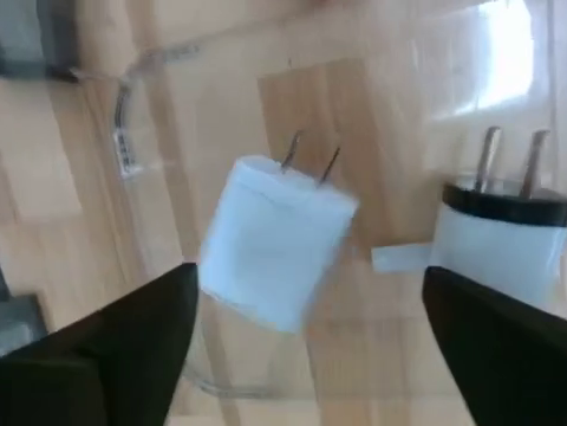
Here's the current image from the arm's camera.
The point at (x=255, y=217) — depth? Answer in millimeters. Leave out the unit.
101
depth from camera for the point at (x=473, y=204)
Answer in millimeters. Leave out the unit.
104
What is the depth value of the point at (x=197, y=91)? Answer in millimeters. Leave out the unit.
139
For the log: distance between the point at (x=384, y=78) and the point at (x=134, y=228)? Answer in millimeters. Leave out the unit.
111
If I'm looking through this camera, how far away is the point at (x=134, y=228)? Answer in millimeters. Leave out the unit.
156
Where along the depth axis is the point at (x=382, y=288), counting from the camera? Answer in millimeters. Leave out the unit.
141
Who's farther from the camera here, the point at (x=384, y=78) or the point at (x=242, y=234)?
point at (x=384, y=78)
How far are the point at (x=197, y=91) and the point at (x=255, y=217) from each other? Answer in millimeters. Leave out the unit.
63
